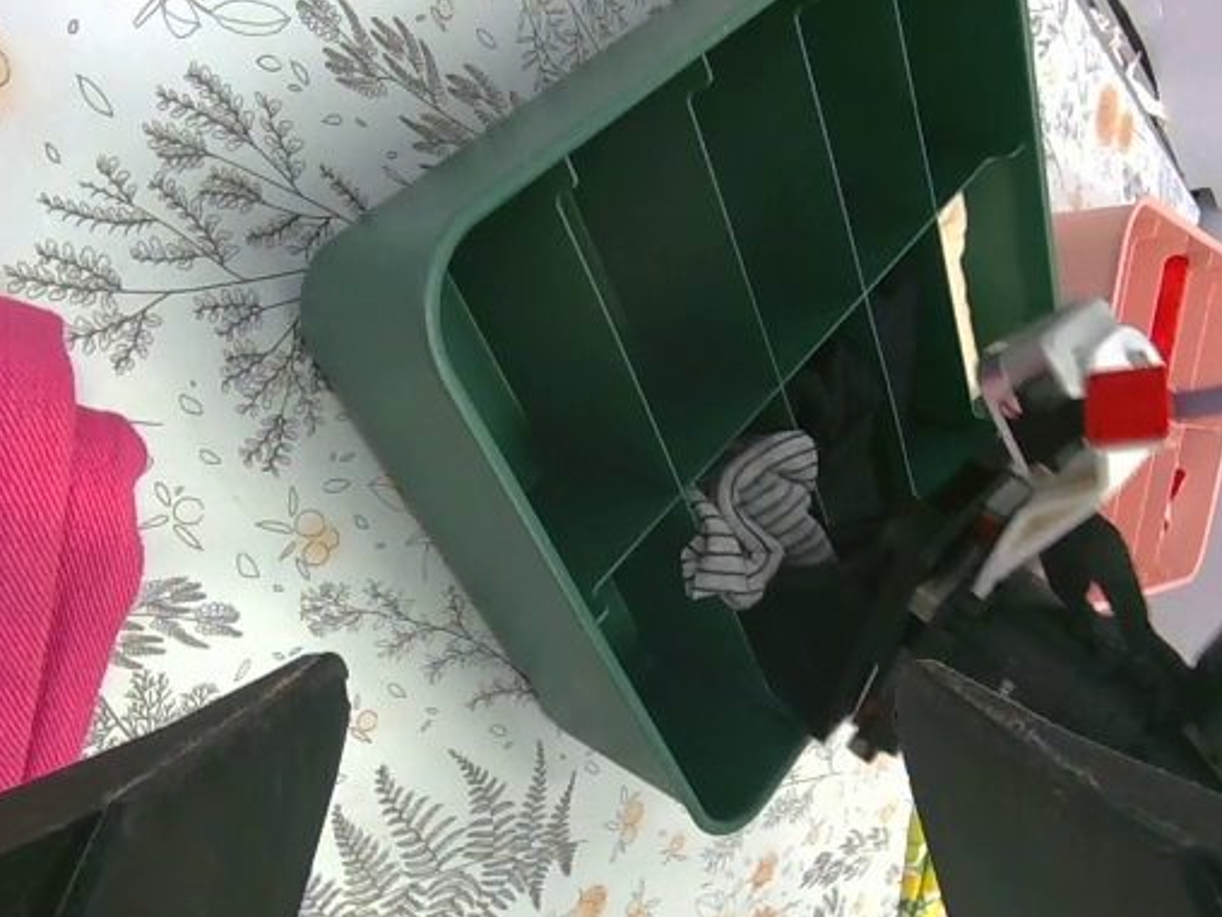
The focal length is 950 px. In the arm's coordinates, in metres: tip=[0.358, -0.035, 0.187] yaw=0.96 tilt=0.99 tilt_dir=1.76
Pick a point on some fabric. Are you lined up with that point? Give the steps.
Fabric: pixel (13, 559)
Spot straight below the gripper: (185, 527)
Offset right in the image ≈ -0.053 m
Offset up in the image ≈ 0.007 m (measured in the arm's xy plane; from this camera angle, the point appears below the landing spot)
Image right, in the arm's axes = (cos(yaw), sin(yaw)) = (cos(0.96), sin(0.96)) = (0.574, 0.819)
Image up, in the arm's axes = (-sin(yaw), cos(yaw)) = (-0.819, 0.574)
Move = offset right * image right + offset up * image up = -0.053 * (0.574, 0.819) + 0.007 * (-0.819, 0.574) = (-0.036, -0.039) m
Goal = tip + move = (0.358, -0.035) + (-0.036, -0.039) = (0.322, -0.074) m
Length of the move = sqrt((-0.036)^2 + (-0.039)^2) = 0.053 m
Lined up (within 0.02 m)? 0.053 >= 0.02, so no
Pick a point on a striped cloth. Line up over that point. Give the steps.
Striped cloth: pixel (756, 518)
Spot straight below the gripper: (185, 527)
Offset right in the image ≈ 0.159 m
Offset up in the image ≈ -0.008 m
Image right, in the arm's axes = (cos(yaw), sin(yaw)) = (cos(0.96), sin(0.96)) = (0.574, 0.819)
Image up, in the arm's axes = (-sin(yaw), cos(yaw)) = (-0.819, 0.574)
Move = offset right * image right + offset up * image up = 0.159 * (0.574, 0.819) + (-0.008) * (-0.819, 0.574) = (0.098, 0.126) m
Goal = tip + move = (0.358, -0.035) + (0.098, 0.126) = (0.456, 0.091) m
Length of the move = sqrt(0.098^2 + 0.126^2) = 0.160 m
Lined up before the move (within 0.02 m)? 0.160 >= 0.02, so no
